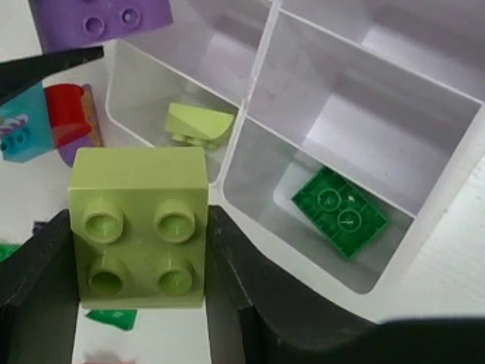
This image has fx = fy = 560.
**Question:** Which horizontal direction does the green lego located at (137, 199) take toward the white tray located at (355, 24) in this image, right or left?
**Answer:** right

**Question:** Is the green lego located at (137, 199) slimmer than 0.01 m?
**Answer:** no

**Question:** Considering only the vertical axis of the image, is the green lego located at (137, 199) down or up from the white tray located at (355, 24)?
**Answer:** down

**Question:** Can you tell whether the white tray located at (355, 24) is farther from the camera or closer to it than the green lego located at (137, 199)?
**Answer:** farther

